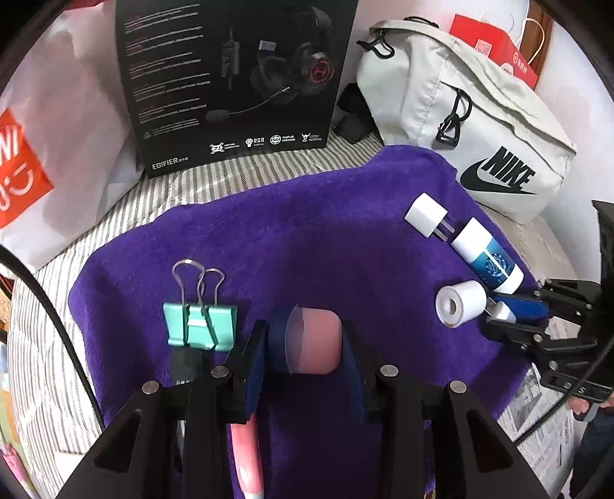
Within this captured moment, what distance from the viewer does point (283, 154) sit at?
241 mm

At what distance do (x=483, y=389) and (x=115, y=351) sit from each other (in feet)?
0.821

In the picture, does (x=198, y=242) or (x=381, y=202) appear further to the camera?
(x=381, y=202)

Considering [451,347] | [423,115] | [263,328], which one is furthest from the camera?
[423,115]

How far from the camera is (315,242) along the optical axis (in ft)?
0.565

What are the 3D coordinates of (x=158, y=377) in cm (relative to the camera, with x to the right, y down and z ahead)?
(-8.6, 6.6, 10.9)

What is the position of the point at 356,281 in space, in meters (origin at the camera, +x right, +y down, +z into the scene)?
(0.037, 0.010, 0.160)

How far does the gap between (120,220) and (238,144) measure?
0.465 feet

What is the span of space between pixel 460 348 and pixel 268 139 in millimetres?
263

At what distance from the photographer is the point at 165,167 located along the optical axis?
0.652ft

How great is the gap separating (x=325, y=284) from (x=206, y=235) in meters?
0.085

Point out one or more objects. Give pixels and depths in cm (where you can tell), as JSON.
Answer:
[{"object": "grey Nike bag", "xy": [472, 115], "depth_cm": 16.1}, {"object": "black headset box", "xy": [238, 77], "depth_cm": 15.1}, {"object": "purple towel", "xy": [307, 230], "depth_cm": 17.5}, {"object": "teal binder clip", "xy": [200, 324], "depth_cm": 11.7}, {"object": "white shopping bag", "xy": [46, 146]}]

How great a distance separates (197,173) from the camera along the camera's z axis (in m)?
0.212

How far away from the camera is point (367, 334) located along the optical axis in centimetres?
14.1

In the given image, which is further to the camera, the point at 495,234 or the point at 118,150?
the point at 495,234

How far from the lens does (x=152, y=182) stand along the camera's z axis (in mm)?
201

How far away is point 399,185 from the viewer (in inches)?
7.83

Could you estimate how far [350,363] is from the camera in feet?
0.301
